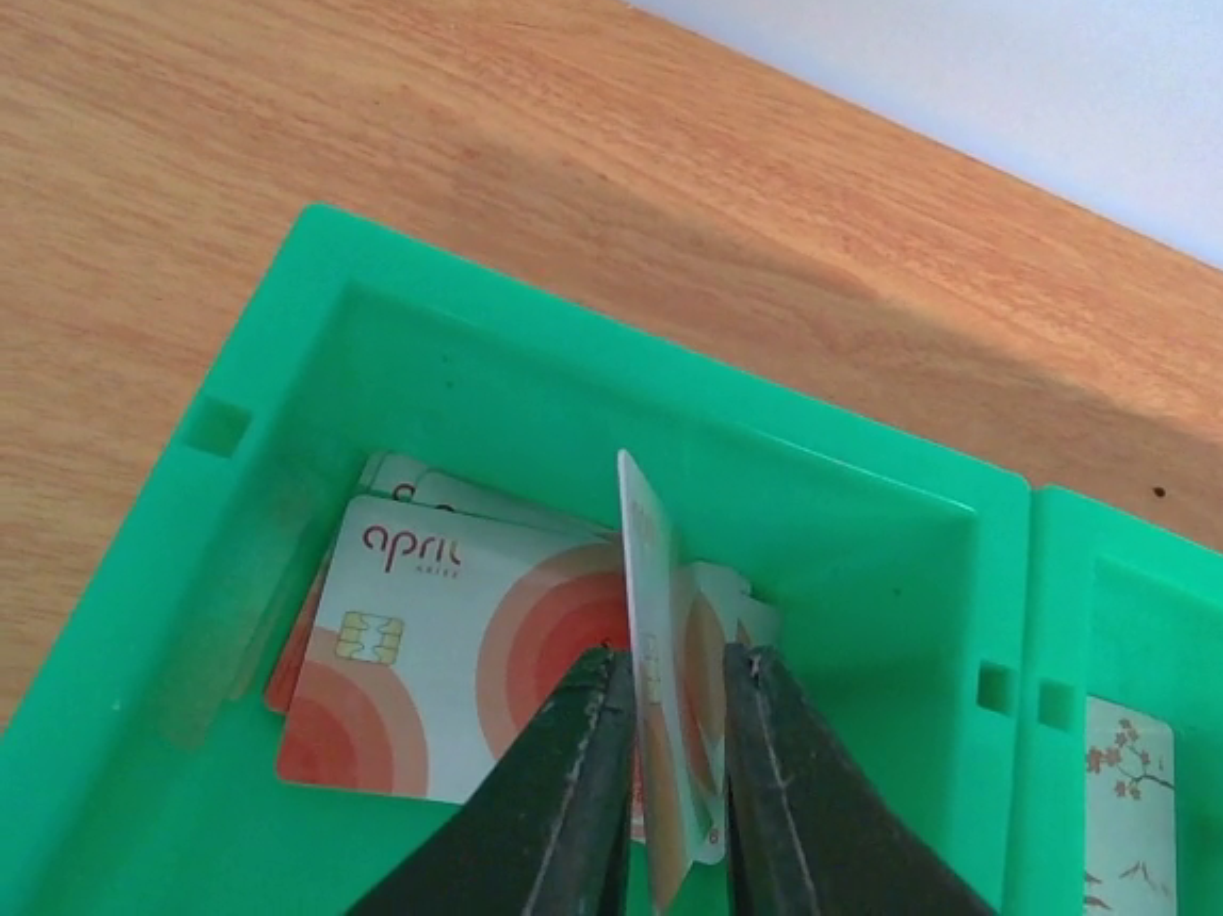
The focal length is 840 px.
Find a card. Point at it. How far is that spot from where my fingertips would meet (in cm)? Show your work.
Where the fingertips would meet: pixel (680, 693), depth ~ 9.5 cm
Card: pixel (452, 623), depth ~ 16.6 cm
Ahead = object depth - fingertip depth = 16.6 - 9.5 = 7.1 cm
Right of the fingertips ~ -4.5 cm
Down from the fingertips ~ 1.1 cm
Total distance = sqrt(ahead**2 + right**2 + down**2) = sqrt(7.1**2 + (-4.5)**2 + 1.1**2) = 8.5 cm
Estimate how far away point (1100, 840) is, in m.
0.20
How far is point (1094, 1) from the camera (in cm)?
21.8
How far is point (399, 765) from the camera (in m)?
0.15
